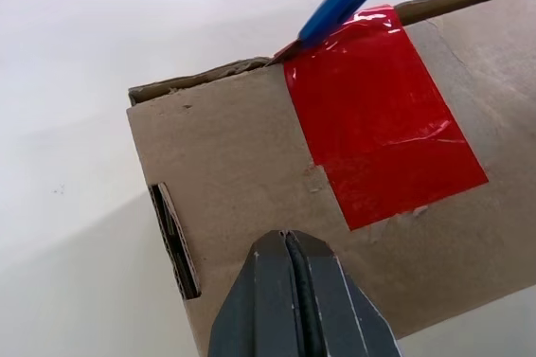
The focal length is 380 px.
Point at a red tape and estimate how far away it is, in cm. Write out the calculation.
Location: (381, 116)
Endpoints: (329, 36), (420, 206)
Size in pixels = sqrt((420 - 329)^2 + (206 - 36)^2) = 193 px
Real size ≈ 6.3 cm
Distance from the camera = focal length * real size / size in pixels = 380 * 6.3 / 193 = 12.4 cm
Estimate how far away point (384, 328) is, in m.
0.063
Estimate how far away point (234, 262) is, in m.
0.103
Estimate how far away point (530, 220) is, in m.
0.107
